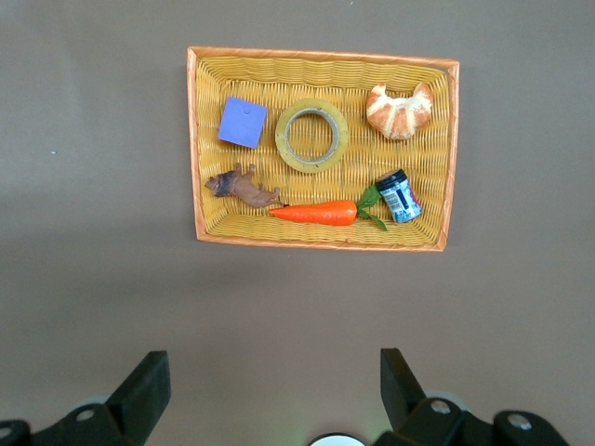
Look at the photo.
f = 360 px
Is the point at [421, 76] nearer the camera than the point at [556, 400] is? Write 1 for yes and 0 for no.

1

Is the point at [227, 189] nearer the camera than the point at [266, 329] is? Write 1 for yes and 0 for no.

1

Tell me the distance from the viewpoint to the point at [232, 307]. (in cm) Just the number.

63.9

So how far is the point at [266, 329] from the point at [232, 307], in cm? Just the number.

7.2

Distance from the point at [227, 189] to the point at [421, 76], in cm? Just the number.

33.8

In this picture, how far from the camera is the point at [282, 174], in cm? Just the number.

60.3

